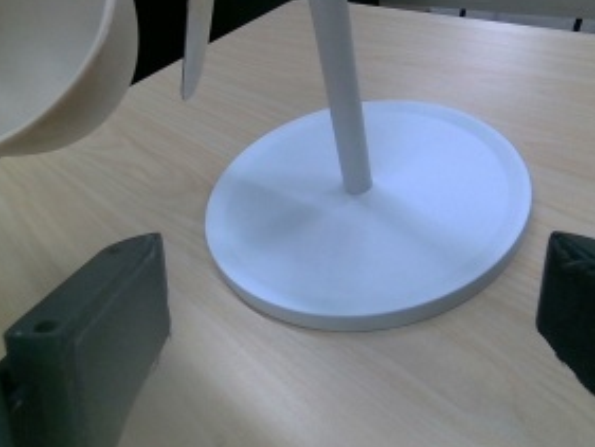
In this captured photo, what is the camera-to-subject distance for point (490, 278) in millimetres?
234

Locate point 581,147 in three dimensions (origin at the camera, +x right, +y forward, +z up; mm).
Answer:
(190, 300, 51)

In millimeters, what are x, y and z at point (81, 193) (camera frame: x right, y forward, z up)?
(-180, 390, 25)

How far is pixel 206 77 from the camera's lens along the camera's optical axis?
1.679 feet

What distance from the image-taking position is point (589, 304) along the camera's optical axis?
77 millimetres

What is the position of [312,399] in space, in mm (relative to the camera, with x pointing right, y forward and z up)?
(7, 214, -82)

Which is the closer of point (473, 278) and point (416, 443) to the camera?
point (416, 443)

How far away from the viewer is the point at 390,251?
25.4 centimetres

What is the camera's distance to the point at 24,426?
0.065m

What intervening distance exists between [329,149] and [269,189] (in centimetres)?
5.5

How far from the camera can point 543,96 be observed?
1.149ft

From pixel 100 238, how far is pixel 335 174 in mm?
177

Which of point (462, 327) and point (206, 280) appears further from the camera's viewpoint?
point (206, 280)

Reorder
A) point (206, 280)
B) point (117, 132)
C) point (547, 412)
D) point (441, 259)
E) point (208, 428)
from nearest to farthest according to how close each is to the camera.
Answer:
point (547, 412)
point (208, 428)
point (441, 259)
point (206, 280)
point (117, 132)

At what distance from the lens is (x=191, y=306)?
27.2cm

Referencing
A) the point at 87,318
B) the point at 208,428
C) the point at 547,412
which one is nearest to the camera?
the point at 87,318

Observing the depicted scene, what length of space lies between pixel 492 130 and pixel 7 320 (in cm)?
34.3

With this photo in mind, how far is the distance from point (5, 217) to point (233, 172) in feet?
0.671

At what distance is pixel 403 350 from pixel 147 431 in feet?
0.421

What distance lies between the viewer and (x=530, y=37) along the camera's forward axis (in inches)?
16.72

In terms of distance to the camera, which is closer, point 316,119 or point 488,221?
point 488,221

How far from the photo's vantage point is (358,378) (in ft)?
0.709

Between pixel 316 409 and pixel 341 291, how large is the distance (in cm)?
6.1
